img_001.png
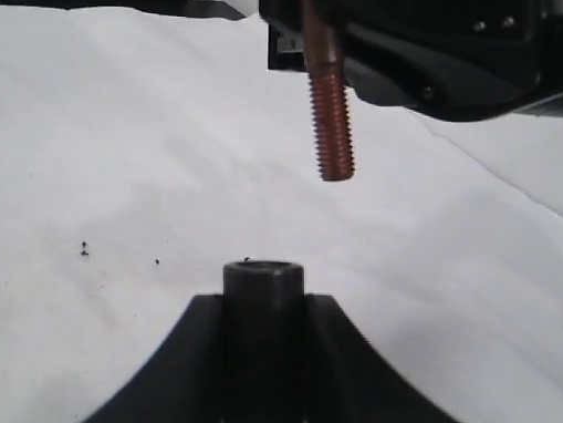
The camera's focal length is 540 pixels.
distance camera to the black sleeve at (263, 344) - 10 cm.
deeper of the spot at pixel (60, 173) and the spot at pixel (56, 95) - The spot at pixel (56, 95).
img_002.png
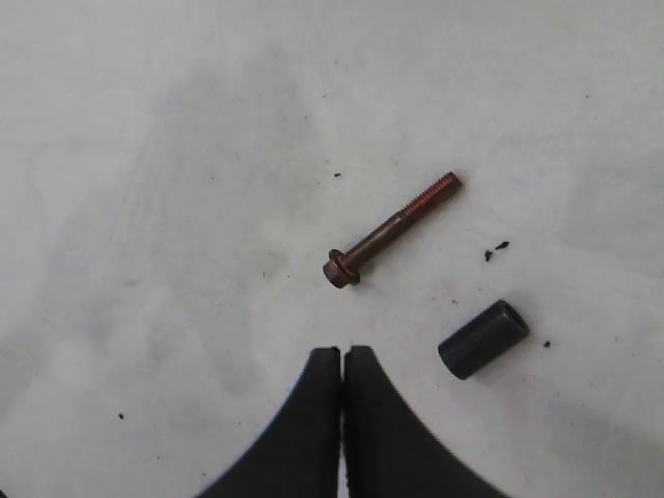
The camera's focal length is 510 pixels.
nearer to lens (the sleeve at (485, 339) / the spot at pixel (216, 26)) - The sleeve at (485, 339).
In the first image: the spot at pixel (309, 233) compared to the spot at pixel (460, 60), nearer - The spot at pixel (460, 60).
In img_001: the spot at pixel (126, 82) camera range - 48 cm.
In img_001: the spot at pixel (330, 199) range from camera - 48 cm.
